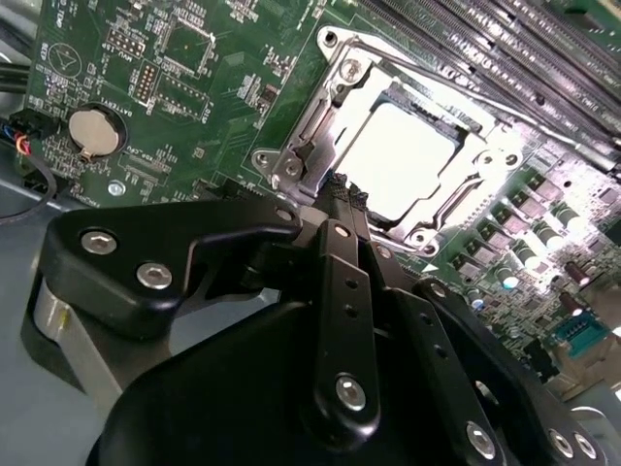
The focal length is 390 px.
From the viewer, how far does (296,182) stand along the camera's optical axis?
169mm

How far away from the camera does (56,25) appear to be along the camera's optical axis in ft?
0.465

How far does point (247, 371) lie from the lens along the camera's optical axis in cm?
6.7

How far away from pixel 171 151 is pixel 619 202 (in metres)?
0.208

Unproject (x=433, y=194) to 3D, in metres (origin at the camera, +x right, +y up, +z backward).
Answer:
(0.055, 0.016, -0.171)

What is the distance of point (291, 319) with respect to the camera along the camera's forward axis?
0.271ft

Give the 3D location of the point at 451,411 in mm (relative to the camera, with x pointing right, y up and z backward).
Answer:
(25, -31, -67)

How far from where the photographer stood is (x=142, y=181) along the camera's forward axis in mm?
175

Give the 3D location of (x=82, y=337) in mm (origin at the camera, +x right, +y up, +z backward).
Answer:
(-41, -19, -68)

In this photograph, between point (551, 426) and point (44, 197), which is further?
point (44, 197)

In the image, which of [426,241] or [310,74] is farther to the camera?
[426,241]

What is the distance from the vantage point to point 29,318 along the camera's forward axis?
0.255 ft

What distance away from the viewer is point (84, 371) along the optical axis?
69mm

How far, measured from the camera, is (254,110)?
0.158m

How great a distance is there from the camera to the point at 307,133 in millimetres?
156

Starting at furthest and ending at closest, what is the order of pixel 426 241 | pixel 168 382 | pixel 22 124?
pixel 426 241 > pixel 22 124 > pixel 168 382

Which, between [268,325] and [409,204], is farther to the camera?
[409,204]

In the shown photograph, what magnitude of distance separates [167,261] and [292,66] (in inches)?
4.04

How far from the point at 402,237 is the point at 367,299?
0.328ft

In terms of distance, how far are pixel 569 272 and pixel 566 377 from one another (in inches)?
2.40

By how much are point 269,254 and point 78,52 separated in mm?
116

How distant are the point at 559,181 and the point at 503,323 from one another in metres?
0.091

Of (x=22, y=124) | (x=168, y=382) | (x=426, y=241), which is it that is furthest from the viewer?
(x=426, y=241)
